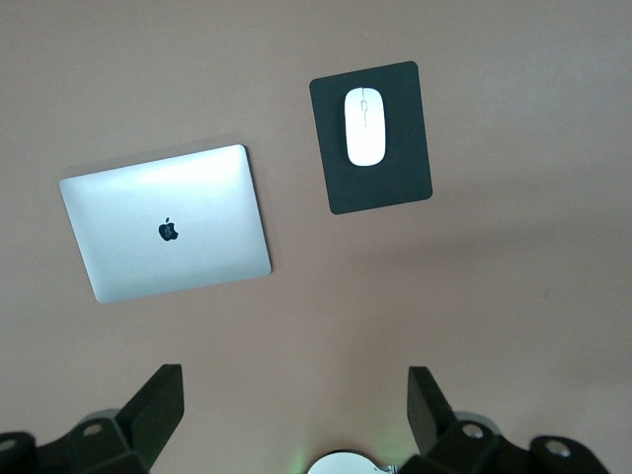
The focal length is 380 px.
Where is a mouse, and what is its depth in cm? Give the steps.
Location: (365, 123)
Edges: (362, 88), (367, 165)
Apparent size = √((367 − 362)² + (165 − 88)²) = 77 px
Physical size ≈ 11.1 cm
Depth = focal length × physical size / apparent size = 380 × 11.1 / 77 = 54.8 cm
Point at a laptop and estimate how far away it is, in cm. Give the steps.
Location: (172, 224)
Edges: (78, 244), (257, 208)
Apparent size = √((257 − 78)² + (244 − 208)²) = 183 px
Physical size ≈ 30.6 cm
Depth = focal length × physical size / apparent size = 380 × 30.6 / 183 = 63.5 cm
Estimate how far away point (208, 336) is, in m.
0.666
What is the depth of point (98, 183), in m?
0.607
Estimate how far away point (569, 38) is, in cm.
55.9
